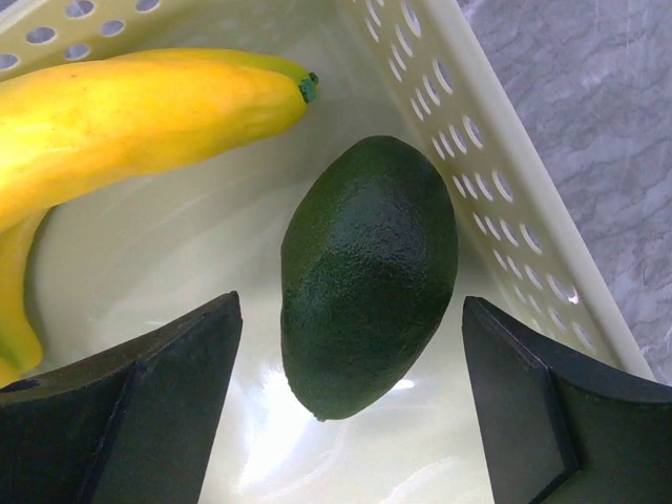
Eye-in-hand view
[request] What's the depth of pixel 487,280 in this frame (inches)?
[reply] 7 inches
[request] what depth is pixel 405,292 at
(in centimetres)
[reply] 13 centimetres
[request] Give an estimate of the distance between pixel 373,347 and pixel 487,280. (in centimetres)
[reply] 7 centimetres
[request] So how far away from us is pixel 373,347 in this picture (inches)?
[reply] 5 inches
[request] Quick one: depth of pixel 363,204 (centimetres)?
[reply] 13 centimetres
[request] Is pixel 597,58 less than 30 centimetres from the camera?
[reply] yes
